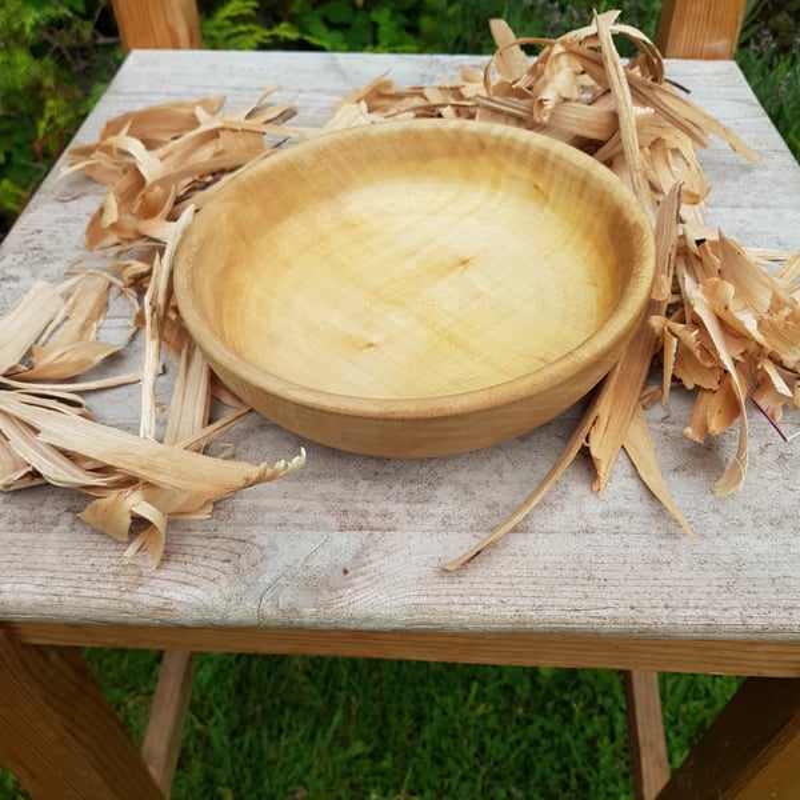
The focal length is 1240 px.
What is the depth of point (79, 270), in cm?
71.1
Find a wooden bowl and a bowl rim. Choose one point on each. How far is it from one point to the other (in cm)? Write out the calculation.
Wooden bowl: at (415, 284), depth: about 65.4 cm
Bowl rim: at (458, 399), depth: about 53.1 cm
Gap in the image plane: about 6.3 cm
Depth gap = 65.4 - 53.1 = 12.3 cm
Total distance = sqrt(gap in the image plane^2 + depth gap^2) = sqrt(6.3^2 + 12.3^2) = 13.8 cm
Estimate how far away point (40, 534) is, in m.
0.59
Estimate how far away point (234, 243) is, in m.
0.64
